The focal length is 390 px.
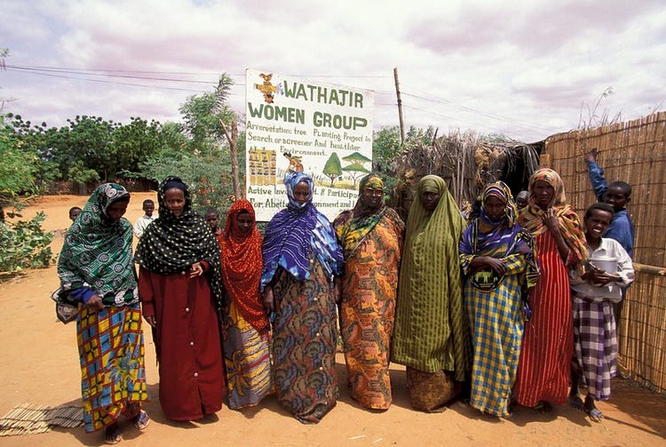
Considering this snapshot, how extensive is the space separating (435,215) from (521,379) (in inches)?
54.2

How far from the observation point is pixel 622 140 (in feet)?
11.9

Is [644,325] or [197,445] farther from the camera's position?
[644,325]

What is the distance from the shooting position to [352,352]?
10.5ft

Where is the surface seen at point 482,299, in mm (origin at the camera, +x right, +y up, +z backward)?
(1111, -567, -2910)

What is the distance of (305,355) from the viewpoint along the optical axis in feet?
10.0

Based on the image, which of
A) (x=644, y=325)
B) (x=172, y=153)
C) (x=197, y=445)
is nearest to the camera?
(x=197, y=445)

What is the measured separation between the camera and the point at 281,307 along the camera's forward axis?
10.2 feet

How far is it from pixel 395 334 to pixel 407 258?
2.10 feet

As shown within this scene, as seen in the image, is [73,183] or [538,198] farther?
[73,183]

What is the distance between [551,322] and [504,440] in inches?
35.4

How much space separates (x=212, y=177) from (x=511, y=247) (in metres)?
4.82

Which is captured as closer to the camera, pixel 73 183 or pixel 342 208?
pixel 342 208

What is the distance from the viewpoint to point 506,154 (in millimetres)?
5926

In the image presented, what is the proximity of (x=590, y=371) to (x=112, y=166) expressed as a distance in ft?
110

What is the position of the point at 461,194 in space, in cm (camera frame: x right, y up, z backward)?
(210, 48, -643)

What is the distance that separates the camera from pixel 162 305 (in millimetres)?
2818

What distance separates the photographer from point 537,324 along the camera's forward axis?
2895 millimetres

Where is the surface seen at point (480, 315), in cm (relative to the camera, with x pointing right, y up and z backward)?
(110, -68, -292)

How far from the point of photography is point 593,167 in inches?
149

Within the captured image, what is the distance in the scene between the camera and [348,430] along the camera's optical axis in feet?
9.43

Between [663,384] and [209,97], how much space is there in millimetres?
8577

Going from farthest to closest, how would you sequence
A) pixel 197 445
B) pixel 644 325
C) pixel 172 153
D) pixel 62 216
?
pixel 62 216 → pixel 172 153 → pixel 644 325 → pixel 197 445
